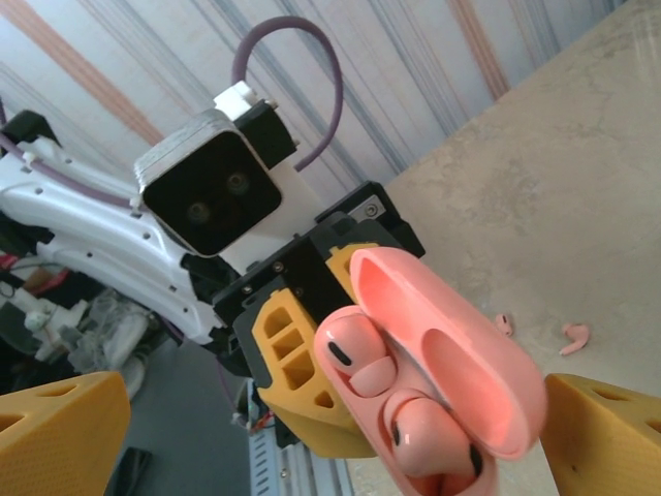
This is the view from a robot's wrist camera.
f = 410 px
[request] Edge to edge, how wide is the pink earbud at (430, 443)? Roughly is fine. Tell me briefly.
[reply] Just about 16 millimeters.
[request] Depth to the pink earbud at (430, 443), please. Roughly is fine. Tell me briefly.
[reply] About 84 millimeters from the camera.
